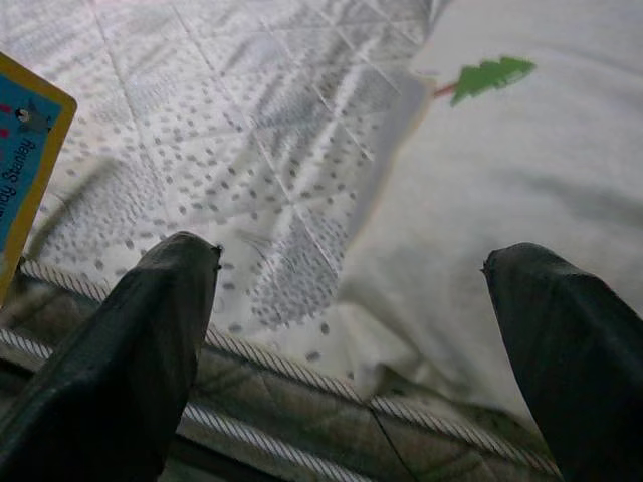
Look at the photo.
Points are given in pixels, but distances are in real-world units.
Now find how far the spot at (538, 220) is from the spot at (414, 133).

~93 millimeters

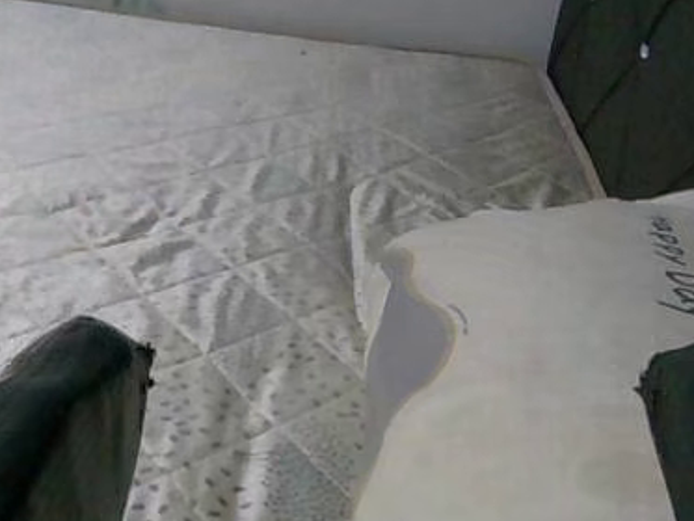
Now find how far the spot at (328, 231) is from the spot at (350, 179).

~120 millimeters

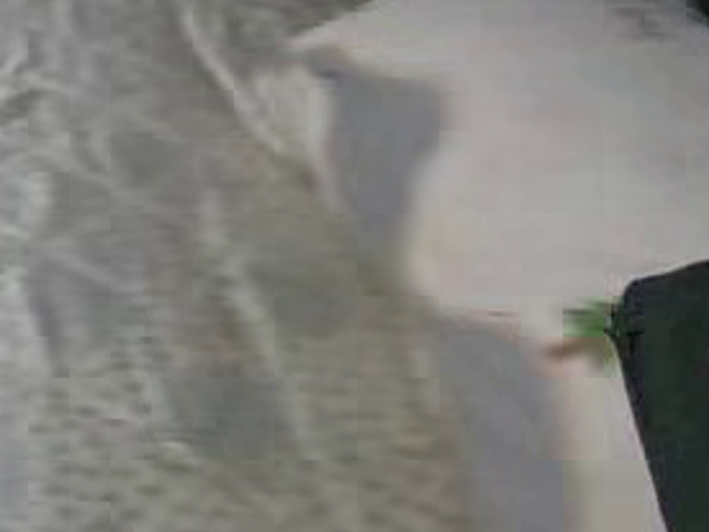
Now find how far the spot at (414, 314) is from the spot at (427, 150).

~103 millimeters

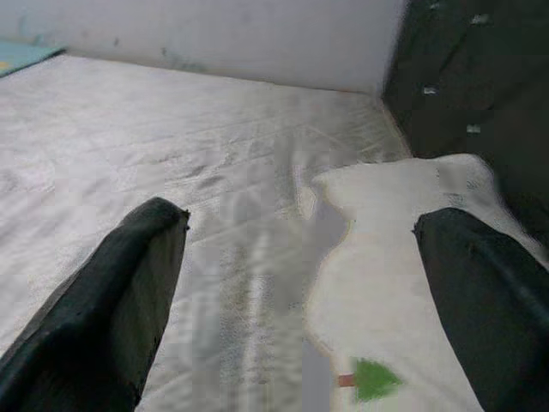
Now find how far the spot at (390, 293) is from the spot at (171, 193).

~474 millimeters

